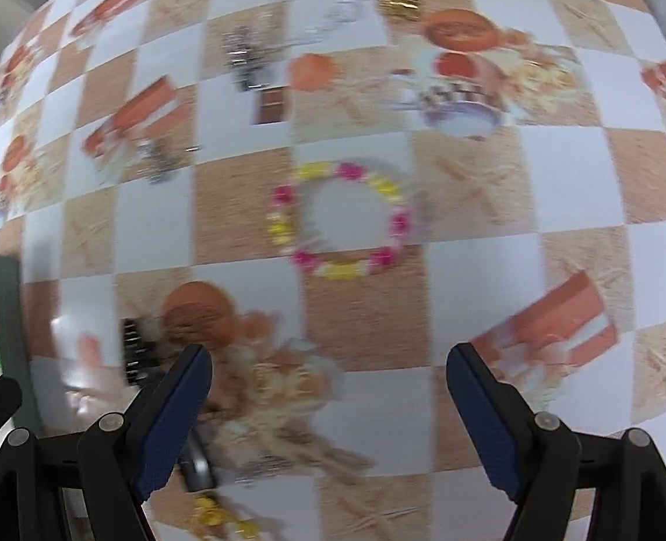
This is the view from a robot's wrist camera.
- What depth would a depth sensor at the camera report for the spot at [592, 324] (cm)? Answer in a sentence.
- The depth is 16.5 cm.
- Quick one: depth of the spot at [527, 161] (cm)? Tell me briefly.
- Looks like 17.7 cm.
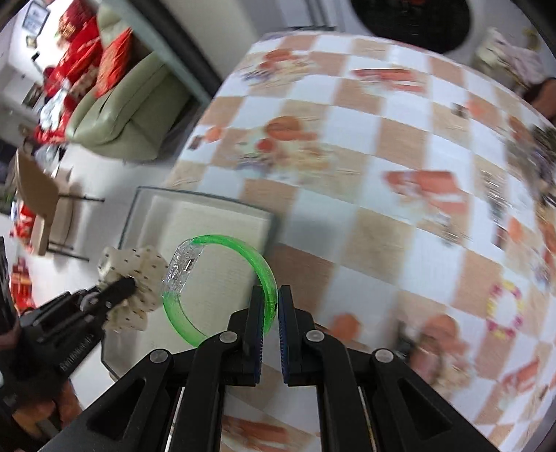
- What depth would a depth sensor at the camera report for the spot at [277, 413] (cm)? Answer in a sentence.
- The depth is 19.0 cm.
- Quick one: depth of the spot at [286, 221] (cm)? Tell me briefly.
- Looks like 24.4 cm.
